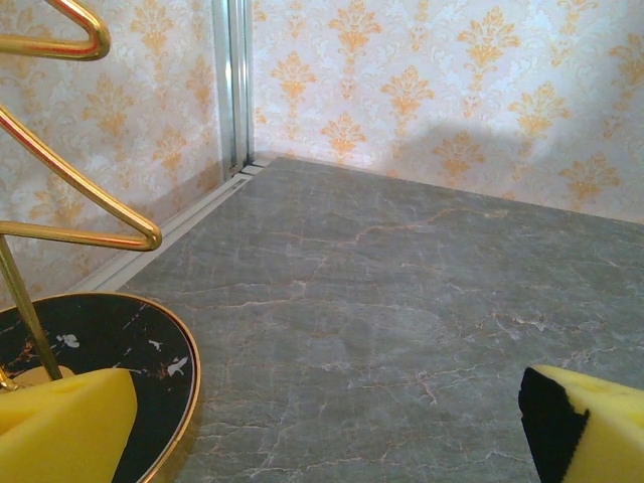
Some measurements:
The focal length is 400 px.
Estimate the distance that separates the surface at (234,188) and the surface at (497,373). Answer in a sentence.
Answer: Measured in 3D, the distance from the surface at (234,188) to the surface at (497,373) is 32.9 centimetres.
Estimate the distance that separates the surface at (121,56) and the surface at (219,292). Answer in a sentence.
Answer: Measured in 3D, the distance from the surface at (121,56) to the surface at (219,292) is 23.7 centimetres.
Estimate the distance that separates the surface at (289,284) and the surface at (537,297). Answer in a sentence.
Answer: Measured in 3D, the distance from the surface at (289,284) to the surface at (537,297) is 19.5 centimetres.
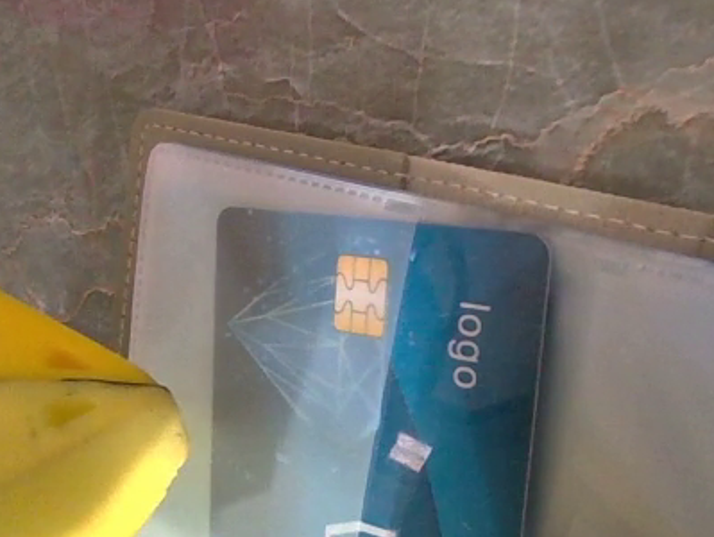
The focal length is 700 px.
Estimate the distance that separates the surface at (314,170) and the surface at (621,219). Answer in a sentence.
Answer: Measured in 3D, the distance from the surface at (314,170) to the surface at (621,219) is 5.2 centimetres.
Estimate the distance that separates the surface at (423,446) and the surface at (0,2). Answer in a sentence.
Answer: Measured in 3D, the distance from the surface at (423,446) to the surface at (0,2) is 14.9 centimetres.
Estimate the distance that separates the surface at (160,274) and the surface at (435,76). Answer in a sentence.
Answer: Measured in 3D, the distance from the surface at (160,274) to the surface at (435,76) is 7.1 centimetres.
